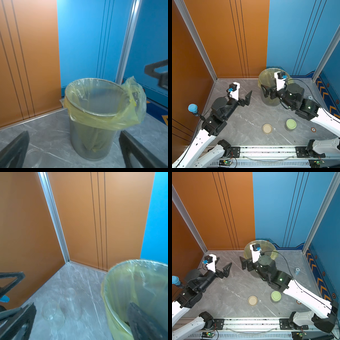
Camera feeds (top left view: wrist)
end effector advance needed to reach the bin seen at (x=90, y=142) (cm):
16.7
the bin seen at (x=90, y=142) left/right of gripper:
right
the bin seen at (x=90, y=142) vertical offset from gripper line, tool frame (cm):
down by 27.5
